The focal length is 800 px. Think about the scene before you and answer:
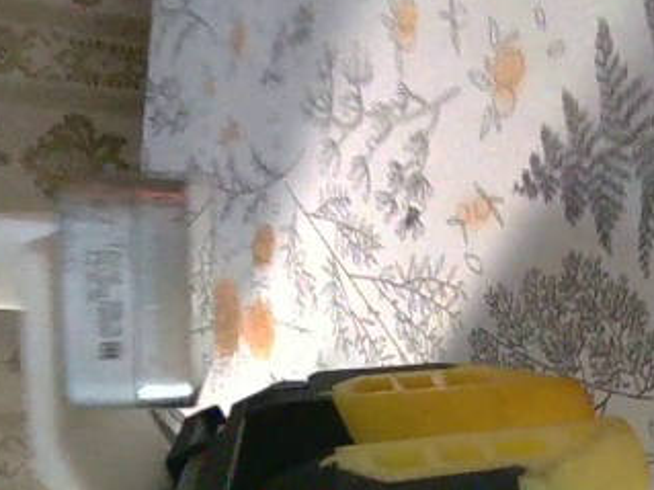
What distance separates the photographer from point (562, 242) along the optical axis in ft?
0.72

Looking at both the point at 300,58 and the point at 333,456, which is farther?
the point at 300,58

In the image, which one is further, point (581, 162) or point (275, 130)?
point (275, 130)

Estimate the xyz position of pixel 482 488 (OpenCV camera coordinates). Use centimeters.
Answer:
(2.8, 4.3, 13.9)

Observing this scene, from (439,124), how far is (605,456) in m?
0.14

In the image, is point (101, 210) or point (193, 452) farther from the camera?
point (193, 452)

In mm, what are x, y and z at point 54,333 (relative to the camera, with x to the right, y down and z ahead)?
(-48, 16, 146)

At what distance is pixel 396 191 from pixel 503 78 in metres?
0.06

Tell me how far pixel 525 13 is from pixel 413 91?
0.06 metres

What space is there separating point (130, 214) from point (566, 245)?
125 millimetres

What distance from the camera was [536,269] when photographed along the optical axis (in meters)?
0.23

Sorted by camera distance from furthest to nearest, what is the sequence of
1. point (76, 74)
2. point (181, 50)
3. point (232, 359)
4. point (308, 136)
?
1. point (76, 74)
2. point (181, 50)
3. point (232, 359)
4. point (308, 136)

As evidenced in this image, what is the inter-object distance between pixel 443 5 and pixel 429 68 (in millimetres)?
21

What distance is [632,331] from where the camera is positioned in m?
0.20

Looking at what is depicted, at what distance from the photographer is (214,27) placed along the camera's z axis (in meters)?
0.42

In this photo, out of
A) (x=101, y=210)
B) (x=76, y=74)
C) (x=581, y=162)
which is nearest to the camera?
(x=101, y=210)

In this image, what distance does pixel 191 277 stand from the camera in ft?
0.48

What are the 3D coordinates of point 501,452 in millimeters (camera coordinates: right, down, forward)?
(34, 40, 152)

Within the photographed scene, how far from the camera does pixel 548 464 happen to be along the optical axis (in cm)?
14.4

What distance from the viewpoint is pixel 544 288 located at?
0.22 meters

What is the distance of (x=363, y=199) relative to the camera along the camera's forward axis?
30.3 cm

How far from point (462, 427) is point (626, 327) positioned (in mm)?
51

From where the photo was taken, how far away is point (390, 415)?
0.19 m
